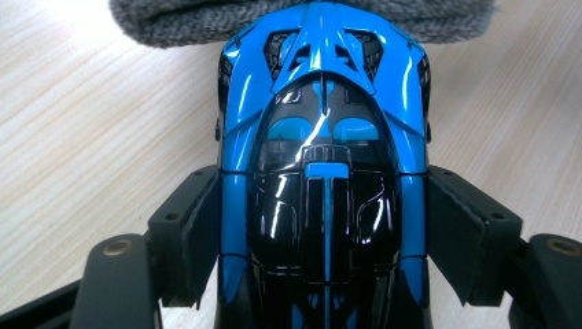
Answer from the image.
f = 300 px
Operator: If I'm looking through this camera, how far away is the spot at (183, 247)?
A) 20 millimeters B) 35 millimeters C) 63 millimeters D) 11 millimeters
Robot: C)
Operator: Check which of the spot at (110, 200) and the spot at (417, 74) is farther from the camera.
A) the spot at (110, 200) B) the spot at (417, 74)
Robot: A)
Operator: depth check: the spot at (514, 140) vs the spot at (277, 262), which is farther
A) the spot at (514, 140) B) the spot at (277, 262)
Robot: A)
